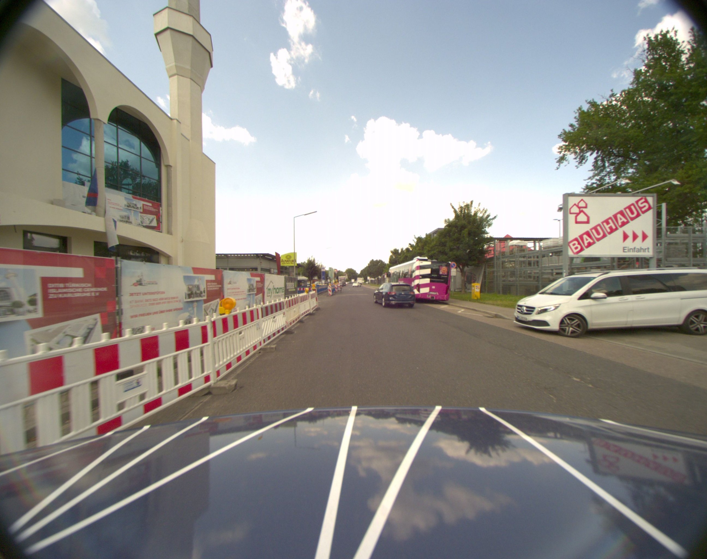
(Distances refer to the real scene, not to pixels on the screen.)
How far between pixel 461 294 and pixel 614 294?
19.5 meters

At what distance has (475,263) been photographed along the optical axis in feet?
82.1

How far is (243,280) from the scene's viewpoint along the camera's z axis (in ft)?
29.2

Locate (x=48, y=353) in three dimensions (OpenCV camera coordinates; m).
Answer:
(-3.84, 0.88, 3.11)

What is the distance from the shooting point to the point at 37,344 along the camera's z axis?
2991 millimetres

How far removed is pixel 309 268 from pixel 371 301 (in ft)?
106

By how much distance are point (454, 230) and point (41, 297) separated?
88.5ft

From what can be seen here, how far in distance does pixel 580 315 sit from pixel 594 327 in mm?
545

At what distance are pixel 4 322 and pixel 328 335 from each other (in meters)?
6.17

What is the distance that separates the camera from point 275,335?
6.89 meters

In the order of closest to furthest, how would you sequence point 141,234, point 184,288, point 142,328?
point 142,328
point 184,288
point 141,234

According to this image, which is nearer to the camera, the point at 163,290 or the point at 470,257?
the point at 163,290

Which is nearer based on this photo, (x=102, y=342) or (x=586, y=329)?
(x=102, y=342)

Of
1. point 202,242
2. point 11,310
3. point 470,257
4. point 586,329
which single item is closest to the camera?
point 11,310

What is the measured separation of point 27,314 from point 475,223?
27019mm

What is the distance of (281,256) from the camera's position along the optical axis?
102 ft

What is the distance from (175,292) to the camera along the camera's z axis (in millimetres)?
5465

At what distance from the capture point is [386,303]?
13574 millimetres

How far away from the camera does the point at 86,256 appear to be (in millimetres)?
12012

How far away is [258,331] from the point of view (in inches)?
225

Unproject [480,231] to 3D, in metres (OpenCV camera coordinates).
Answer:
(12.47, -5.01, 24.68)

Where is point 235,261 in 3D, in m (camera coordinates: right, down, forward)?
(-14.50, -2.46, 30.25)

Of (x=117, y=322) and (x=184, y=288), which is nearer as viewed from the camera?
(x=117, y=322)
